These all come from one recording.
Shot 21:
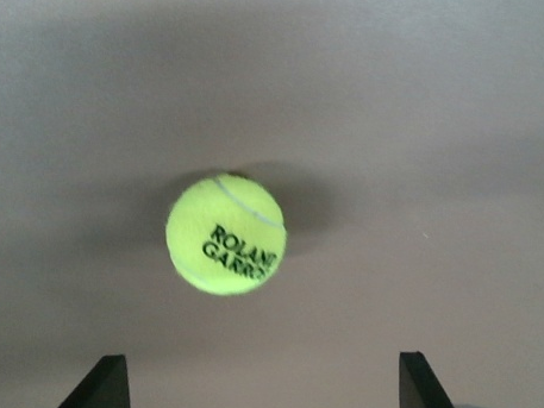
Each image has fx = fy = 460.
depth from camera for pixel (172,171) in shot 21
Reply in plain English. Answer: 28.9 centimeters.
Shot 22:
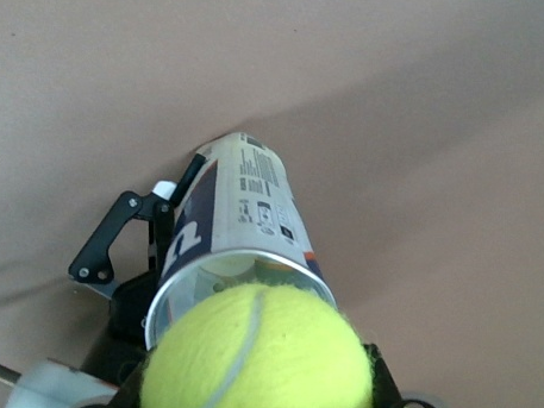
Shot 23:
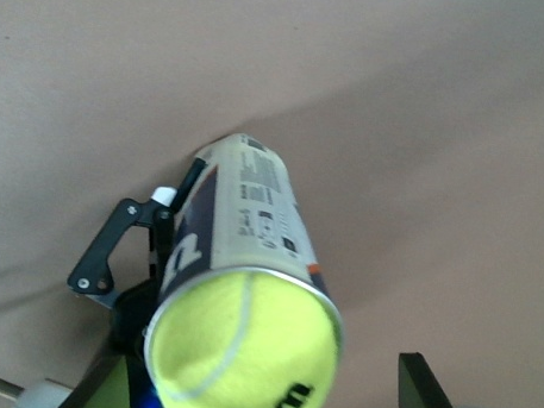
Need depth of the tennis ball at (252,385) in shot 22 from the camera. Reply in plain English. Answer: 11.1 centimeters, roughly.
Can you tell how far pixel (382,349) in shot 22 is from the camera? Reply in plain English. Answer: Its depth is about 45.7 centimeters.
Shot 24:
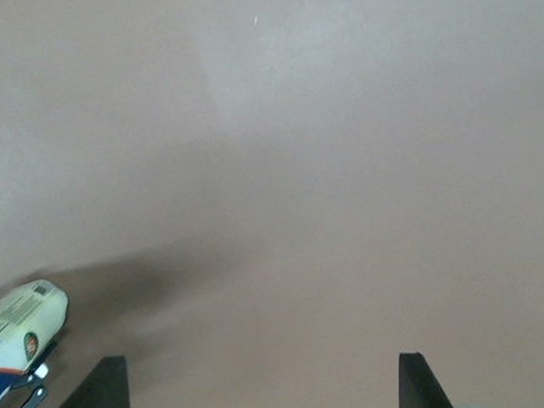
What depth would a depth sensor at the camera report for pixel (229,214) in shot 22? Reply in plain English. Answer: I'd say 19.8 centimeters.
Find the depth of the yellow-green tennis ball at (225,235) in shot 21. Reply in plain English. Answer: Its depth is about 24.0 centimeters.
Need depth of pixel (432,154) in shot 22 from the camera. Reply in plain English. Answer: 38.0 centimeters.
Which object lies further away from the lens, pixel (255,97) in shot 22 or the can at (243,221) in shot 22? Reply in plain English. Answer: It would be pixel (255,97) in shot 22.
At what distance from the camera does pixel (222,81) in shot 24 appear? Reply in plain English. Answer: It's about 55.6 centimeters away.
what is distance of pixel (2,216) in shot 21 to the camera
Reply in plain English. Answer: Around 30.8 centimeters.
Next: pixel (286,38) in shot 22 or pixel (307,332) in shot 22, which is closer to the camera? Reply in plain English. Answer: Pixel (307,332) in shot 22, it seems.
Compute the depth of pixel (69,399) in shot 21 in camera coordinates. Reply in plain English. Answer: Its depth is about 12.4 centimeters.
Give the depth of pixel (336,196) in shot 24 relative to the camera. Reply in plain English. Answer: 59.5 centimeters.
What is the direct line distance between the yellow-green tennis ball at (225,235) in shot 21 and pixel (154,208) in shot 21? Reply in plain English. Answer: The distance is about 8.1 centimeters.
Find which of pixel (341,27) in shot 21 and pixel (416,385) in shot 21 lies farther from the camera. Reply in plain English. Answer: That would be pixel (341,27) in shot 21.
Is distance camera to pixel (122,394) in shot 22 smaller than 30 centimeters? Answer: Yes.
